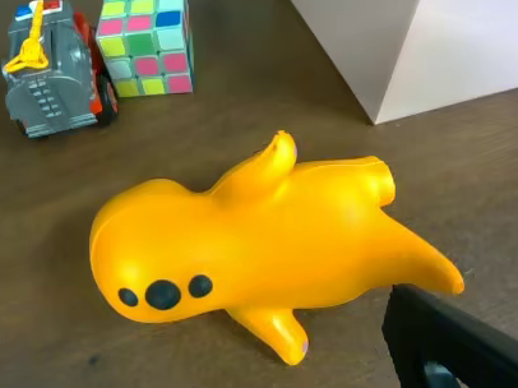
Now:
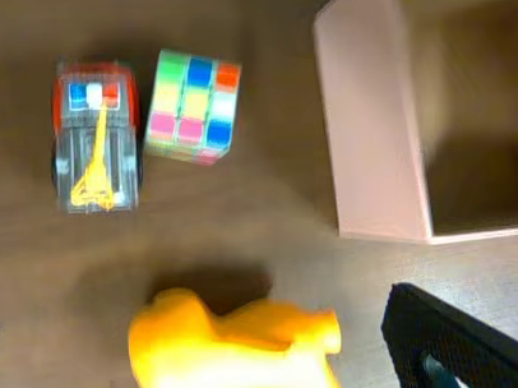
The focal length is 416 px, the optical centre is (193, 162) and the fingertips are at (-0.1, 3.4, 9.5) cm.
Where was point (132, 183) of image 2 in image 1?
[83, 71]
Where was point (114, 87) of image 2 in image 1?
[55, 2]
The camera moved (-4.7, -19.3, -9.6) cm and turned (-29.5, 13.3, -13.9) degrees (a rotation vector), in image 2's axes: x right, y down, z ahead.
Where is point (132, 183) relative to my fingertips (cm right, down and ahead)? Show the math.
Match in image 1: (83, 71)
Lens distortion: small
With the camera's turn undone = (83, 71) rotated by (29.5, -13.3, 13.9) degrees = (-20, -296)
Shift in y = -296 - 183 = -479 px
Pixels from centre = -296 - 162 = -458 px
Depth = (focal length · move down - pixels from centre · move ahead) / shift = (416 · (-19.3) - (-458) · (-9.6)) / (-479) = (-8028.8 - 4396.8) / (-479) = -12425.6 / (-479) = 25.9 cm
Right of the camera = (x - centre x) · depth / focal length = (132 - 193) · 25.9 / 416 = -3.8 cm
Down from the camera = (y - centre y) · depth / focal length = (183 - 162) · 25.9 / 416 = 1.3 cm
From the fingertips = (right, down, depth) - fingertips = (-3.8, 1.3, 25.9) - (-0.1, 3.4, 9.5) = (-3.7, -2.1, 16.4) cm
Between the fingers? no
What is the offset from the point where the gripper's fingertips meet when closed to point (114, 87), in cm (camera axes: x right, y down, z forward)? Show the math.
Match in image 1: (55, 2)
Lens distortion: small
With the camera's turn undone = (55, 2) rotated by (29.5, -13.3, 13.9) degrees = (-67, -479)
Shift in y = -479 - 87 = -566 px
Pixels from centre = -479 - 162 = -641 px
Depth = (focal length · move down - pixels from centre · move ahead) / shift = (416 · (-19.3) - (-641) · (-9.6)) / (-566) = (-8028.8 - 6153.6) / (-566) = -14182.4 / (-566) = 25.1 cm
Right of the camera = (x - centre x) · depth / focal length = (114 - 193) · 25.1 / 416 = -4.8 cm
Down from the camera = (y - centre y) · depth / focal length = (87 - 162) · 25.1 / 416 = -4.5 cm
From the fingertips = (right, down, depth) - fingertips = (-4.8, -4.5, 25.1) - (-0.1, 3.4, 9.5) = (-4.7, -7.9, 15.6) cm
Between the fingers? no
